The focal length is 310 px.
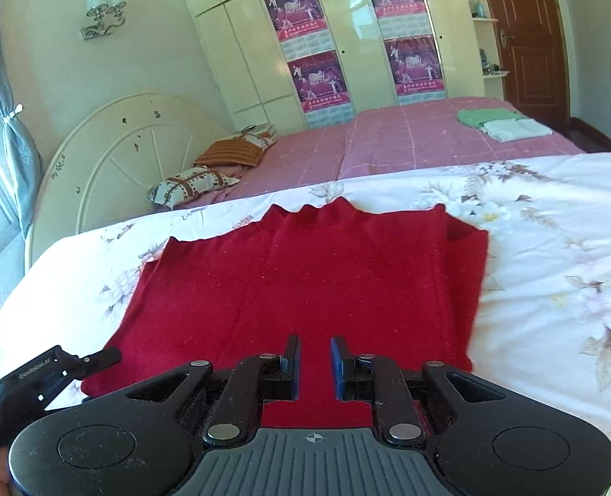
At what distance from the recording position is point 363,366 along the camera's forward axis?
0.093 m

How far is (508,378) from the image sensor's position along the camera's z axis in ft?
0.533

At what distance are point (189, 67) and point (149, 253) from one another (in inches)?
79.55

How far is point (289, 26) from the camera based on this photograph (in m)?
1.889

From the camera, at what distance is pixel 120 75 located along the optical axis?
4.235ft

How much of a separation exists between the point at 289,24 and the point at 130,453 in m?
2.529

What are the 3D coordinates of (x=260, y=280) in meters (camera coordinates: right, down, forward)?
(-0.048, 0.034, 0.322)

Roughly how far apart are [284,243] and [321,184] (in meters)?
0.144

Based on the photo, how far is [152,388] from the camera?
71mm

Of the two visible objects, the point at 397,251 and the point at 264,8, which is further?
the point at 264,8

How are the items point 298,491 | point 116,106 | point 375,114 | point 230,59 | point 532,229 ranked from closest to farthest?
point 298,491 → point 532,229 → point 116,106 → point 375,114 → point 230,59

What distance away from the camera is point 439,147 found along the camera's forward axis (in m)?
1.062

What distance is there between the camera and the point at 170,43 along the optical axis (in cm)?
165.9

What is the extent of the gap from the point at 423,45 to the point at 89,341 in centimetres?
250.6

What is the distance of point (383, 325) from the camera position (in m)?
0.225

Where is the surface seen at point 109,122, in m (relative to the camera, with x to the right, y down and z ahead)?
(-0.950, -0.623, 1.185)

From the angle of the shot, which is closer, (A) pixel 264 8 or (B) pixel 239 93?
(A) pixel 264 8
